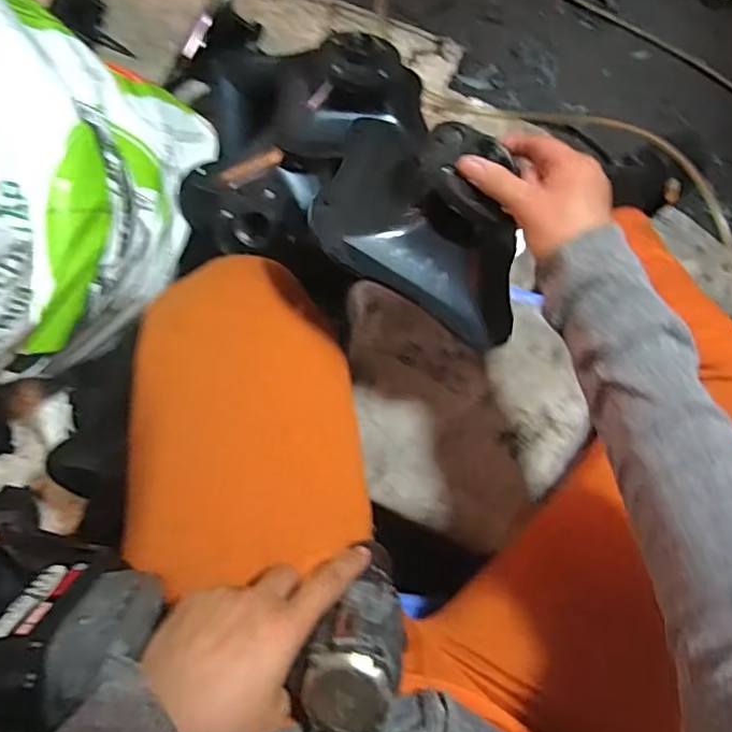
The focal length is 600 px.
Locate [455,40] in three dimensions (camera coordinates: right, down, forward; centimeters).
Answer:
(13.5, -49.0, 83.3)

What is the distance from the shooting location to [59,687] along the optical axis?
0.372 m

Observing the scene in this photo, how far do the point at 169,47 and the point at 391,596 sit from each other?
0.819 m

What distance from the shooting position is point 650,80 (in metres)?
0.852

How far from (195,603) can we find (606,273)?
323 mm

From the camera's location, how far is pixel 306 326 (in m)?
0.516

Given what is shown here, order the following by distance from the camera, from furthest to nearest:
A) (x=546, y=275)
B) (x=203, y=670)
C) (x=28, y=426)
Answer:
(x=28, y=426)
(x=546, y=275)
(x=203, y=670)

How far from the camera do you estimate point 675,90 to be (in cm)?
84.0

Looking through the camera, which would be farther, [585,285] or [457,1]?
[457,1]

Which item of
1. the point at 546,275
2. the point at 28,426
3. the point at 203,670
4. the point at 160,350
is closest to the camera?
the point at 203,670

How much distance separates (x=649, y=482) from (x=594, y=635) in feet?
0.522

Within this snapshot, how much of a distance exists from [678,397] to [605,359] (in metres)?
0.045

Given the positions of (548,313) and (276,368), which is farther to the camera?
(276,368)

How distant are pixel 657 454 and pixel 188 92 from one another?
2.589ft

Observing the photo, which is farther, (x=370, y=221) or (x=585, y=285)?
(x=370, y=221)

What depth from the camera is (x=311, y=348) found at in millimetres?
516

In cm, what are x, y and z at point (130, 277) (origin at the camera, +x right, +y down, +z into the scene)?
(-21.6, -8.6, 56.1)

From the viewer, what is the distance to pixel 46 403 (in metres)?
0.823

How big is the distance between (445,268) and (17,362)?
0.336 m

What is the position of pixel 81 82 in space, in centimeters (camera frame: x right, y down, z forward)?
(-21.7, -21.9, 44.3)

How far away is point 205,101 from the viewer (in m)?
0.849

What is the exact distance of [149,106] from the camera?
25.34 inches

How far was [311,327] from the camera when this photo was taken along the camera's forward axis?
51.9cm
